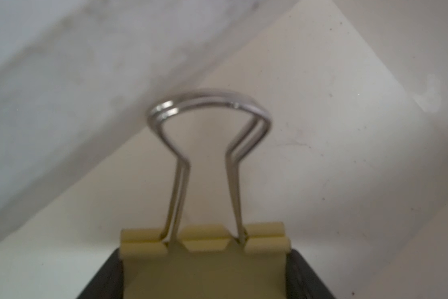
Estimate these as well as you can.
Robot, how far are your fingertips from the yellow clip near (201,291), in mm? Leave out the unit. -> 9
